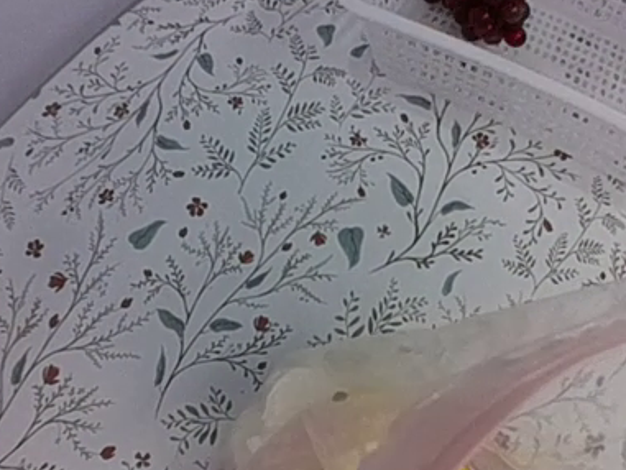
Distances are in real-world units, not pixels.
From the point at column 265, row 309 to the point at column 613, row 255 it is 0.28 m.
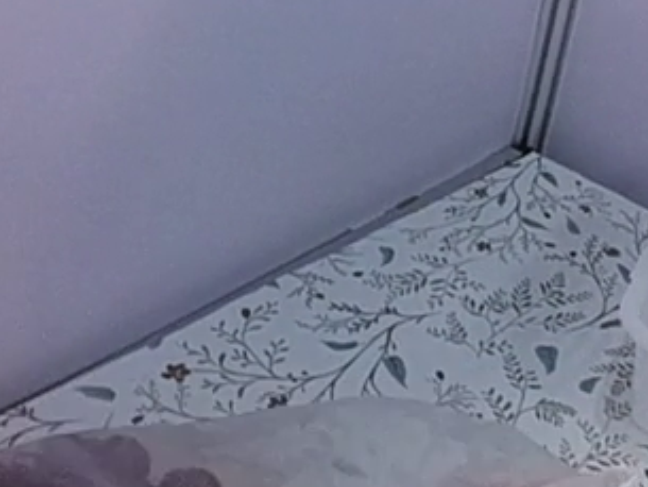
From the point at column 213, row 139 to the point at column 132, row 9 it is 0.12 m.
